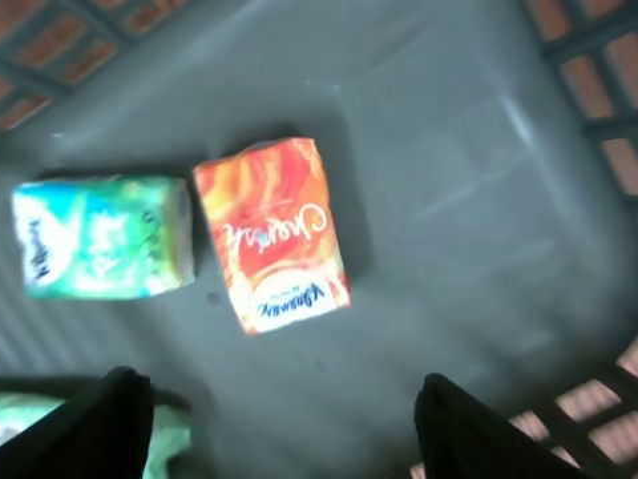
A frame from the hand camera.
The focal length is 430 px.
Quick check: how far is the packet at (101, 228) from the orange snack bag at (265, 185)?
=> ~73 mm
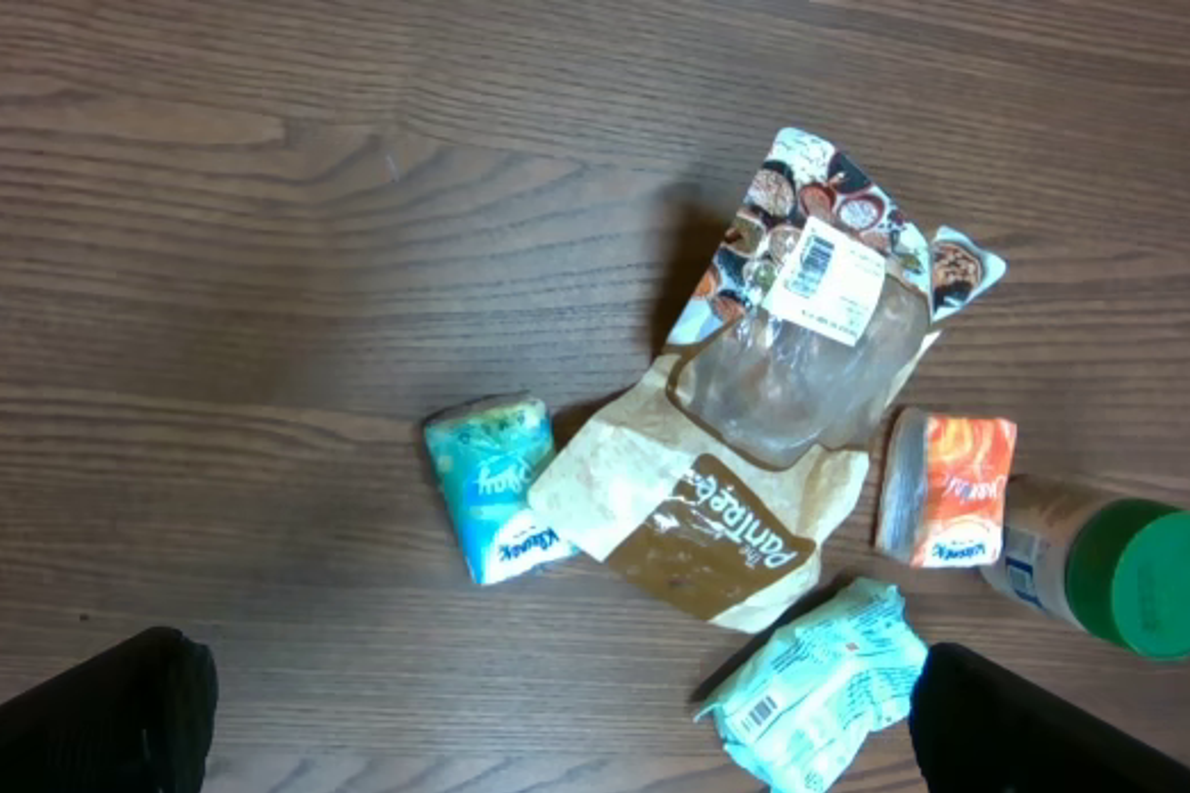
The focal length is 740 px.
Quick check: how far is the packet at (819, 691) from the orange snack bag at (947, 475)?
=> ~122 mm
